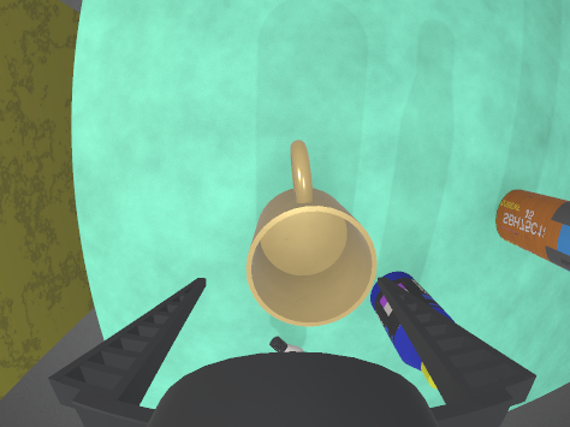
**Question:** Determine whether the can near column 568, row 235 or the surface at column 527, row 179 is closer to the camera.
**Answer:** the can near column 568, row 235

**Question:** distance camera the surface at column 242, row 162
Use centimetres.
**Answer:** roughly 23.8 cm

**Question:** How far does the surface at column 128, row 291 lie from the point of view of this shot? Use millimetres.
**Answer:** roughly 262 mm

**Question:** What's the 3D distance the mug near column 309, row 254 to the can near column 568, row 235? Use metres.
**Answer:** roughly 0.206 m

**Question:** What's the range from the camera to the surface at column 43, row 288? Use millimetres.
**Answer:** roughly 493 mm

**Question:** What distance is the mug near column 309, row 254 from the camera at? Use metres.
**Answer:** roughly 0.251 m

